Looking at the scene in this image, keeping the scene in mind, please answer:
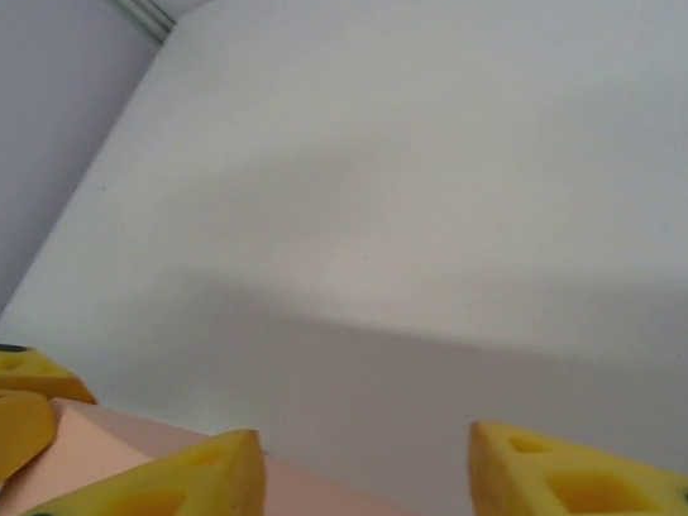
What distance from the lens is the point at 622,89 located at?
0.207 meters

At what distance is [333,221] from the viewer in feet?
0.928

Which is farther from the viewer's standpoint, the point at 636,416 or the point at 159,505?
the point at 636,416

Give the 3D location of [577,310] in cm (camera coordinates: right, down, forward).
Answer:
(8.4, 1.9, 17.5)

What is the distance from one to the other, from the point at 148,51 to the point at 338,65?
0.439m

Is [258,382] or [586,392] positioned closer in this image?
[586,392]

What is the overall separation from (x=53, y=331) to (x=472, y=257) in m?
0.406

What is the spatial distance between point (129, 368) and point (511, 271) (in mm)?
268

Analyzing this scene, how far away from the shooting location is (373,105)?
1.025 ft

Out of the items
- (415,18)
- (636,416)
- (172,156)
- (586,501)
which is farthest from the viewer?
(172,156)

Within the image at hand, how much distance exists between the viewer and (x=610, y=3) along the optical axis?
234 millimetres

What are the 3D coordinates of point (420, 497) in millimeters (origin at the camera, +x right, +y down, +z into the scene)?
(28, 87, 177)

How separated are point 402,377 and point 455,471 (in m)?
0.044

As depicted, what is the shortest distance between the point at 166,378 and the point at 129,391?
3.8cm

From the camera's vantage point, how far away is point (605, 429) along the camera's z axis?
0.500 feet

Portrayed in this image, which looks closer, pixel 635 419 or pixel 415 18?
pixel 635 419

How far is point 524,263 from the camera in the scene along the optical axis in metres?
0.197

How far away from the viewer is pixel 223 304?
310mm

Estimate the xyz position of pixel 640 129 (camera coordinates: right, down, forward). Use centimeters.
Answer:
(11.8, -5.1, 19.4)

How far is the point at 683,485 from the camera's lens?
0.211 ft

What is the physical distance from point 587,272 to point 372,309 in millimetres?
96

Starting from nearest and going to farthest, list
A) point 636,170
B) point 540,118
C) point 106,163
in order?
1. point 636,170
2. point 540,118
3. point 106,163

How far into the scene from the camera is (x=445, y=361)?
19.8cm
